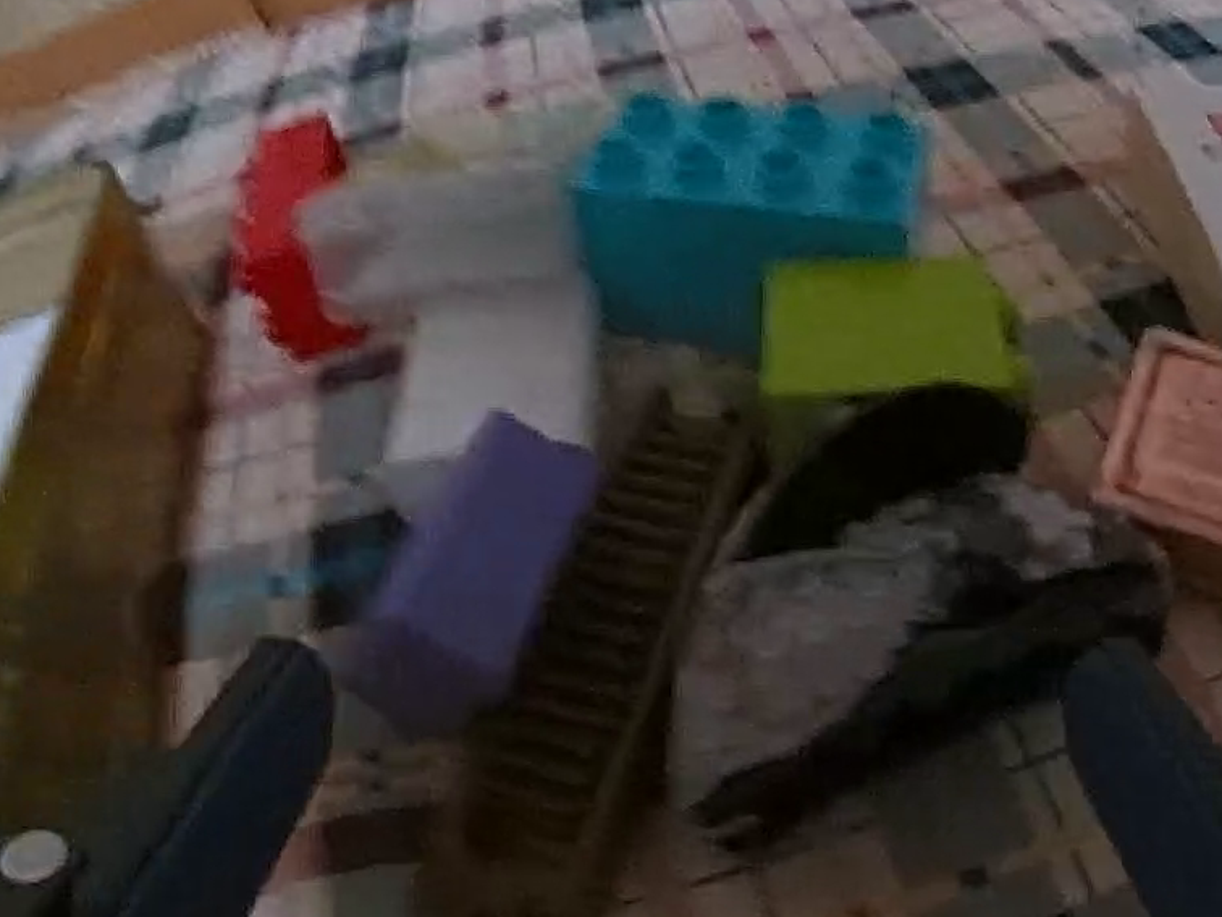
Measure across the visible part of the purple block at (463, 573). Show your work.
Physical size ≈ 2.0 cm
Opposite edges: (404, 540), (538, 616)
Size in pixels = √((538 - 404)² + (616 - 540)²) = 154 px
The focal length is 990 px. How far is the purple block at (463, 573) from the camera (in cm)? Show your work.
Depth = focal length × physical size / size in pixels = 990 × 2.0 / 154 = 12.9 cm
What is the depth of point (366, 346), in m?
0.219
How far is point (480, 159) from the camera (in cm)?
17.9
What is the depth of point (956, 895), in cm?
11.9
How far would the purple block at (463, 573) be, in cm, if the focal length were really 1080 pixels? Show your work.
Depth = focal length × physical size / size in pixels = 1080 × 2.0 / 154 = 14.0 cm
